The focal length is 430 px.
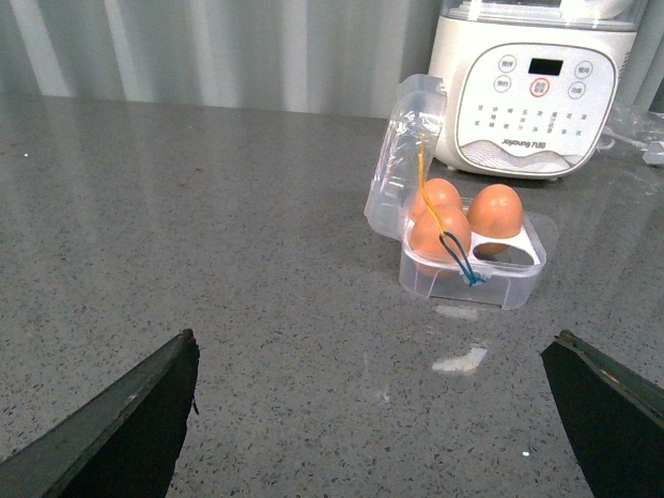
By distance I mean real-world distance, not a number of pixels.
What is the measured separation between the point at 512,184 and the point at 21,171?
57.3cm

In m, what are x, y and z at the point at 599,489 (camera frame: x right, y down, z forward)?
(0.054, 0.048, 0.084)

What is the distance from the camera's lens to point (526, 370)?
26.1cm

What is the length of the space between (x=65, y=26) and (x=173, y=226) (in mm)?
573

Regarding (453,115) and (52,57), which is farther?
(52,57)

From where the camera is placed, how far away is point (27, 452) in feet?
0.20

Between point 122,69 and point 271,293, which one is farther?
point 122,69

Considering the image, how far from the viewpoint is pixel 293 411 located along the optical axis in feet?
0.74

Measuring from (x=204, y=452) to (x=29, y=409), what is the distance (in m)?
0.10

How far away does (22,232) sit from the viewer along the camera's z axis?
14.64 inches

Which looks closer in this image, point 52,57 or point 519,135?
point 519,135

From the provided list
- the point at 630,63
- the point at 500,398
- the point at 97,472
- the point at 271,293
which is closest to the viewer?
the point at 97,472

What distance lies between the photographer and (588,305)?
0.32m

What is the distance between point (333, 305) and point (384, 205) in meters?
0.08

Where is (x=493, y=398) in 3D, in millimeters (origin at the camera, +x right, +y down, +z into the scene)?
(92, 85, 241)

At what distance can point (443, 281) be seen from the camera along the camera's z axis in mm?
306

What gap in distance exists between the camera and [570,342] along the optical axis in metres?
0.09

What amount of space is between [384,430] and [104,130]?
604mm

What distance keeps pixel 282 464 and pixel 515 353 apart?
0.16m

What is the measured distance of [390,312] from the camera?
0.30 metres

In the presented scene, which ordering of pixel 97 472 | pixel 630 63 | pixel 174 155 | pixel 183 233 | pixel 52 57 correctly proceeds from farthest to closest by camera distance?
pixel 52 57 > pixel 630 63 > pixel 174 155 > pixel 183 233 > pixel 97 472

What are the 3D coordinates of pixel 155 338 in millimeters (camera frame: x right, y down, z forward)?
(-112, 57, 269)

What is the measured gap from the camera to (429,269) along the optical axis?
11.90 inches
